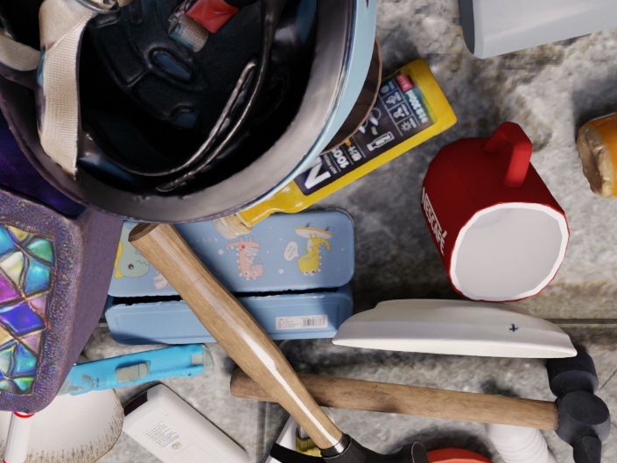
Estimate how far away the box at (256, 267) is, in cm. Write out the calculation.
Edges: (111, 283), (354, 272)
Physical size: about 19.8 cm
Size in pixels = sqrt((354 - 111)^2 + (283 - 272)^2) = 243 px
Focal length: about 800 px
Distance = focal length * physical size / size in pixels = 800 * 19.8 / 243 = 65.2 cm
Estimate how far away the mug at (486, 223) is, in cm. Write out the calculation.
Edges: (462, 138), (528, 298)
Physical size: about 12.4 cm
Size in pixels = sqrt((528 - 462)^2 + (298 - 138)^2) = 173 px
Distance = focal length * physical size / size in pixels = 800 * 12.4 / 173 = 57.3 cm
